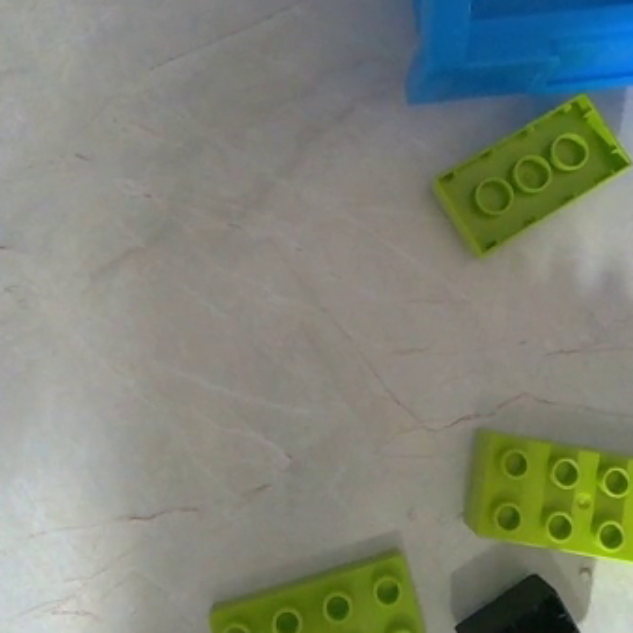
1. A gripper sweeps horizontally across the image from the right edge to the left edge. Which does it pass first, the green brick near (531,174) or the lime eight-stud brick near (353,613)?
The green brick.
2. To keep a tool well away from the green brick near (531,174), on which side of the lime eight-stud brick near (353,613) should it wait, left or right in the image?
Left.
